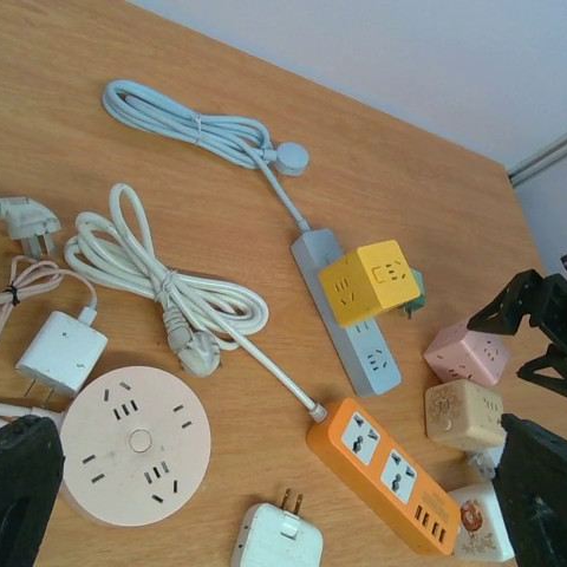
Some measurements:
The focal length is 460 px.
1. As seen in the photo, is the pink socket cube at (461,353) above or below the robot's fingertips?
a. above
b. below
a.
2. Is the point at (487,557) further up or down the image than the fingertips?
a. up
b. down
b.
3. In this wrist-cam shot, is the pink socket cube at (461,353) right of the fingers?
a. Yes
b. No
a.
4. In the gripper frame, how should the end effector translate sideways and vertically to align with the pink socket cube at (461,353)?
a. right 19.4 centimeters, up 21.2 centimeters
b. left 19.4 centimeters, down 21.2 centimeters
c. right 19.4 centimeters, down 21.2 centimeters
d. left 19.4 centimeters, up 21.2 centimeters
c.
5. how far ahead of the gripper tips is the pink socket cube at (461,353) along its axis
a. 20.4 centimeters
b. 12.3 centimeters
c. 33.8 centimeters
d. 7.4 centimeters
c.
